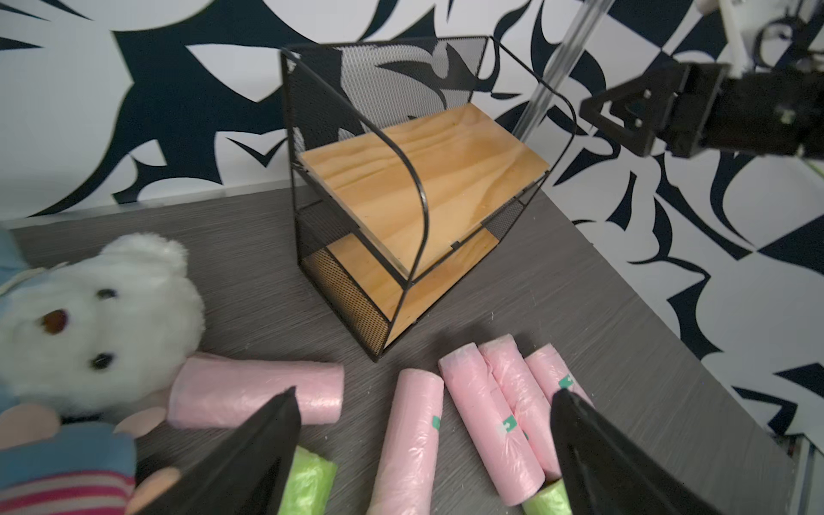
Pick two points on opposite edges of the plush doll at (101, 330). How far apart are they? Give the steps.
Real size ≈ 12.0 cm
Opposite edges: (101, 250), (101, 411)
Apparent size = 411 - 250 = 161 px
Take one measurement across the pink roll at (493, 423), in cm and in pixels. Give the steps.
Real size ≈ 5.0 cm
Opposite edges: (470, 435), (512, 414)
Apparent size = √((512 - 470)² + (435 - 414)²) = 47 px
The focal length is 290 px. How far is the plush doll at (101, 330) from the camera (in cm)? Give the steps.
Depth = focal length · real size / apparent size = 290 · 12.0 / 161 = 21.6 cm
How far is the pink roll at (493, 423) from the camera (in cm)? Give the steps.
Depth = focal length · real size / apparent size = 290 · 5.0 / 47 = 30.9 cm
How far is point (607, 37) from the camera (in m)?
0.571
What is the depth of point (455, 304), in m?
0.425
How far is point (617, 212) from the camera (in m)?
0.627
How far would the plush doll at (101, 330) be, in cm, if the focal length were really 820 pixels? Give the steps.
Depth = focal length · real size / apparent size = 820 · 12.0 / 161 = 61.1 cm
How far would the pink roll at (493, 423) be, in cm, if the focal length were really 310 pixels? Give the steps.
Depth = focal length · real size / apparent size = 310 · 5.0 / 47 = 33.0 cm
